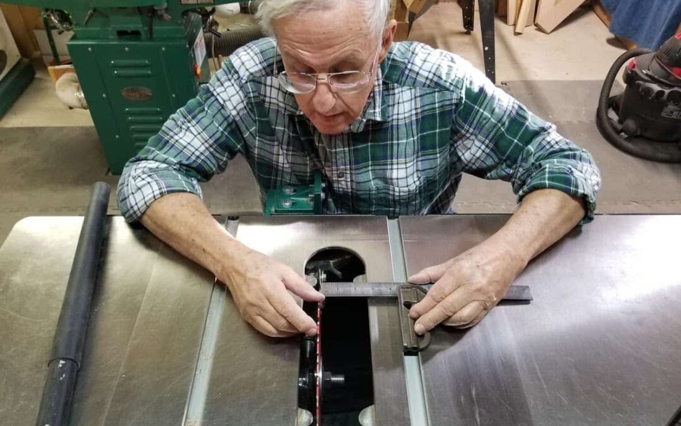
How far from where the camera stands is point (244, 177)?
2.67 metres

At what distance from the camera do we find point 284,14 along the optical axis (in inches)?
36.0

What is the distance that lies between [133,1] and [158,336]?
4.79ft

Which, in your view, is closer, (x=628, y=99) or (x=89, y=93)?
(x=89, y=93)

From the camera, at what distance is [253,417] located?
2.58 feet

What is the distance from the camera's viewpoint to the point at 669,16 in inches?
121

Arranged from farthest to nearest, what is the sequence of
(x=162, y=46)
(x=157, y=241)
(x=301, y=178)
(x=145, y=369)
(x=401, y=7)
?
1. (x=401, y=7)
2. (x=162, y=46)
3. (x=301, y=178)
4. (x=157, y=241)
5. (x=145, y=369)

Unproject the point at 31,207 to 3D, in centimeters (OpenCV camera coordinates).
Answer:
(-150, -3, 246)

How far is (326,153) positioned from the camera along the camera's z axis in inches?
48.3

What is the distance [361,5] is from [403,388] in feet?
2.18

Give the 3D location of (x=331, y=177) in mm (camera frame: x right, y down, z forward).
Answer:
(-23, -89, 1260)

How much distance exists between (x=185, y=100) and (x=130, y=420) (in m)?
1.70

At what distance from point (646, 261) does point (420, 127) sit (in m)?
0.55

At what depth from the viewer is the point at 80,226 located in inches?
45.0

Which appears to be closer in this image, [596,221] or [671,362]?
[671,362]

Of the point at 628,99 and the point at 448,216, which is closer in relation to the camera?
the point at 448,216

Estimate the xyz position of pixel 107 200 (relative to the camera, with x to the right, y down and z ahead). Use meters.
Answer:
(-0.51, -0.03, 1.12)

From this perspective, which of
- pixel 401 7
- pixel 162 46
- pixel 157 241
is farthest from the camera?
pixel 401 7

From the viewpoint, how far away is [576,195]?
107 centimetres

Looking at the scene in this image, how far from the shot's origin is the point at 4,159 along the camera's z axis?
8.91 feet

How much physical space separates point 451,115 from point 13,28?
3.34 meters

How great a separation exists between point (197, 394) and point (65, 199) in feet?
6.75

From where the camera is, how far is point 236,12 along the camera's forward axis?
256cm
